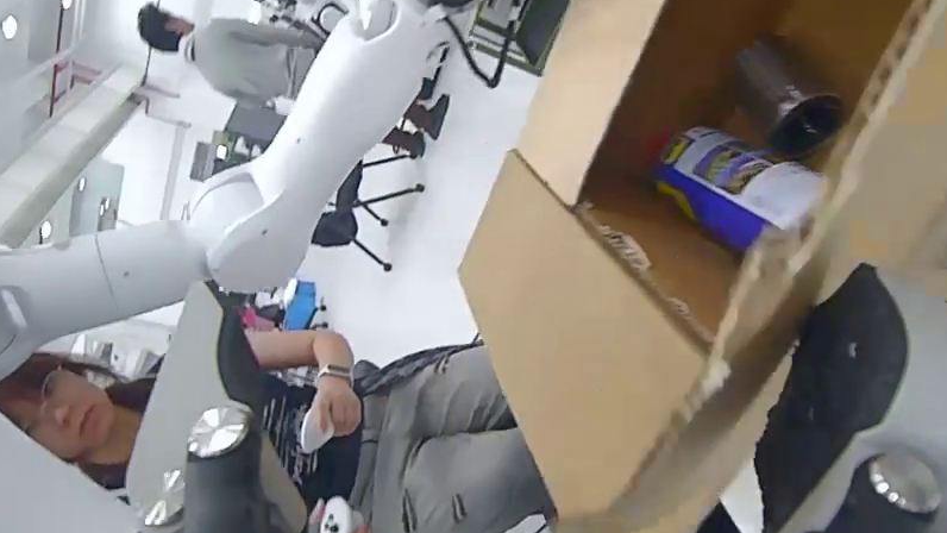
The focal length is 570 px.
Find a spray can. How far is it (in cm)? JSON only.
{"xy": [732, 187], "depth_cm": 35.9}
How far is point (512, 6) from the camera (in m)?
2.152
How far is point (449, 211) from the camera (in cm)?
296.0
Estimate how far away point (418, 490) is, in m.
1.002
